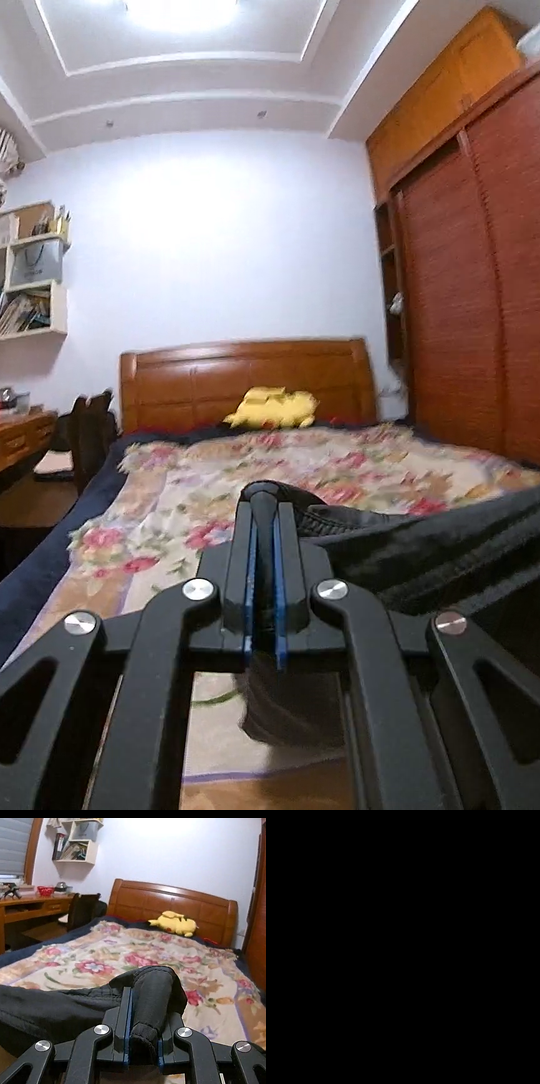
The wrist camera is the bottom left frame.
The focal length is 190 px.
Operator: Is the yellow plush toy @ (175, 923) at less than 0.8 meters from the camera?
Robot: No.
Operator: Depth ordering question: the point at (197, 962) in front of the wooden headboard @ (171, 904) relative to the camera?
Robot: Yes.
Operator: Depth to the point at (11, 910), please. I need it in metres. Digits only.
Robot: 1.45
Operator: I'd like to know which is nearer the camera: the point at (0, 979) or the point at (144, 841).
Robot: point at (0, 979)
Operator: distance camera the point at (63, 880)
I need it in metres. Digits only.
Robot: 2.47
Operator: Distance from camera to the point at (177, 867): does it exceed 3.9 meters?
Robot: No.
